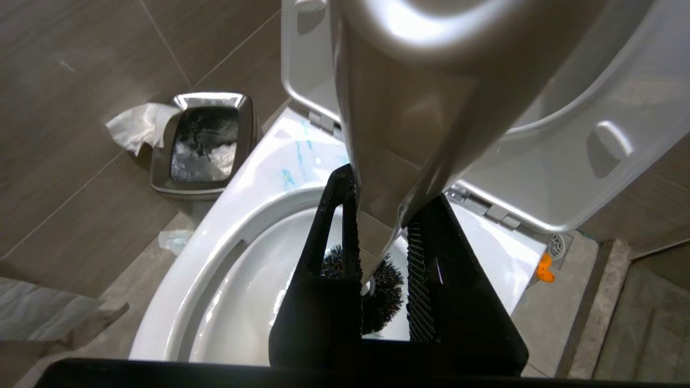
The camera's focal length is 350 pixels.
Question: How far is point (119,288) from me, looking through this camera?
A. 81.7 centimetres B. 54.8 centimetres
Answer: A.

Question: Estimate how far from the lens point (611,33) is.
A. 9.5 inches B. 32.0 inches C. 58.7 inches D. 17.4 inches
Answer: A.

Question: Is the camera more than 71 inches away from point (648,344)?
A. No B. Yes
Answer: A.

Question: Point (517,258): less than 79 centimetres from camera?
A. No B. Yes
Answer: B.

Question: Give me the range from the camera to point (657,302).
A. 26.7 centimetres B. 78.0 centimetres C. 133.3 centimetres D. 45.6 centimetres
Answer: B.

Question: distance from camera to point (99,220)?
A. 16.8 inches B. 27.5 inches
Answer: B.

